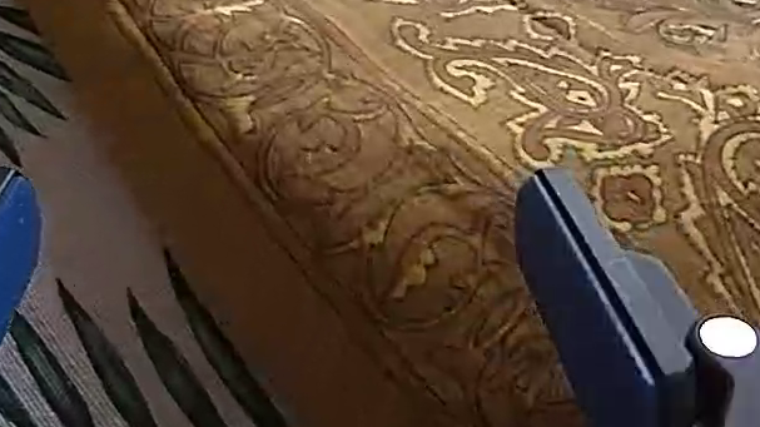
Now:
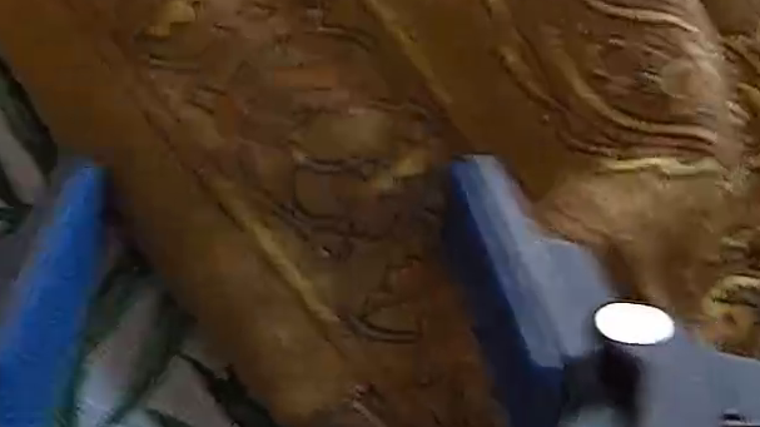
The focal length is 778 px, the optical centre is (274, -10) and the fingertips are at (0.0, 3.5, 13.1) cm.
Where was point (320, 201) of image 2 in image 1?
out of view
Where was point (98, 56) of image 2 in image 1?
[334, 318]
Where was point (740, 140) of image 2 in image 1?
out of view
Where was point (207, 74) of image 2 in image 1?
[443, 331]
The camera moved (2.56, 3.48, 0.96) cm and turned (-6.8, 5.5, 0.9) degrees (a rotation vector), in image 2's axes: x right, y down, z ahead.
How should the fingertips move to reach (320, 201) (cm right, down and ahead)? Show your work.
Same point in image 1: out of view, so can't triangulate
Depth ≈ 10.7 cm
Right of the camera = (x − centre x) × depth ÷ focal length = (320 − 274) × 10.7 ÷ 778 = 0.6 cm
Down from the camera = (y − centre y) × depth ÷ focal length = (201 − (-10)) × 10.7 ÷ 778 = 2.9 cm
Offset = (right, down, depth) − fingertips = (0.6, 2.9, 10.7) − (0.0, 3.5, 13.1) = (0.6, -0.6, -2.4) cm
Between the fingers? maybe
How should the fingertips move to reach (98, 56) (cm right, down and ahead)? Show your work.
Same point in image 1: (334, 318)
Lens distortion: too large to triangulate
Depth ≈ 12.0 cm
Right of the camera = (x − centre x) × depth ÷ focal length = (98 − 274) × 12.0 ÷ 778 = -2.7 cm
Down from the camera = (y − centre y) × depth ÷ focal length = (56 − (-10)) × 12.0 ÷ 778 = 1.0 cm
Offset = (right, down, depth) − fingertips = (-2.7, 1.0, 12.0) − (0.0, 3.5, 13.1) = (-2.7, -2.5, -1.1) cm
Between the fingers? no
